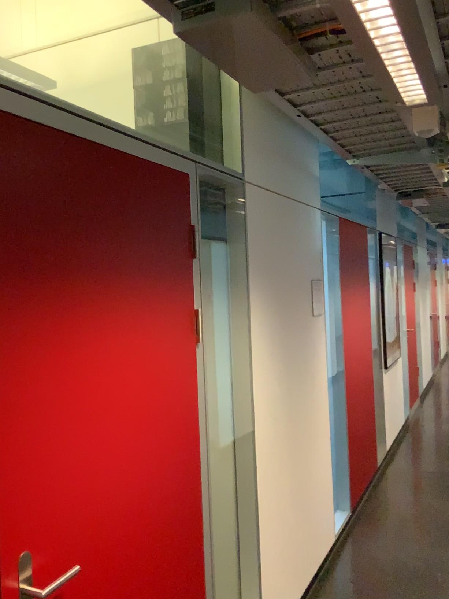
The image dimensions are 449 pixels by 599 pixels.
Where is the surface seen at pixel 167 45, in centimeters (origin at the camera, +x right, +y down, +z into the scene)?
(-23, -103, 235)

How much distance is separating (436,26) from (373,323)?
3.66 meters

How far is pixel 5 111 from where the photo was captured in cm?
125

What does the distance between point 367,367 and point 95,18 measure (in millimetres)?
3228

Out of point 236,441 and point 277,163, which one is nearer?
point 236,441

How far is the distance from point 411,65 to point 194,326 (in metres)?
1.12

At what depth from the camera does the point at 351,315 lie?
170 inches

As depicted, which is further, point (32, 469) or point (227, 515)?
point (227, 515)

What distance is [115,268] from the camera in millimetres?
1638

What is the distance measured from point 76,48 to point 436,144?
71.7 inches

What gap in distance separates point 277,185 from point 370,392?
2.48 m

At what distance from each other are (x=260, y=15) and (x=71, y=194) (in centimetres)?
62

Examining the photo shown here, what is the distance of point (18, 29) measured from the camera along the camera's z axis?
3.03 meters

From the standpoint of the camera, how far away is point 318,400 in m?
3.52

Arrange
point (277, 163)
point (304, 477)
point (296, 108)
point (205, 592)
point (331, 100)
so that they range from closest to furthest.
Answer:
1. point (331, 100)
2. point (296, 108)
3. point (205, 592)
4. point (277, 163)
5. point (304, 477)

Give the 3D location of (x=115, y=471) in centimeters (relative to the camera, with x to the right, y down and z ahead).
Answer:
(-30, 47, 162)

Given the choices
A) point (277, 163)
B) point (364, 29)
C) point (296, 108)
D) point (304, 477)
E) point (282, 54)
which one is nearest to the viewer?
point (364, 29)

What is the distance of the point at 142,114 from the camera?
2348 millimetres

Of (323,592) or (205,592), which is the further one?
(323,592)

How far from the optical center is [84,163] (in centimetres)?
152

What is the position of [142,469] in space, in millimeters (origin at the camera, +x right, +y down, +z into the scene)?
(-243, 502, 1747)

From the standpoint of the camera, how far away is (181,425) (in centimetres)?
198

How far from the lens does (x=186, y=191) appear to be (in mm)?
2054
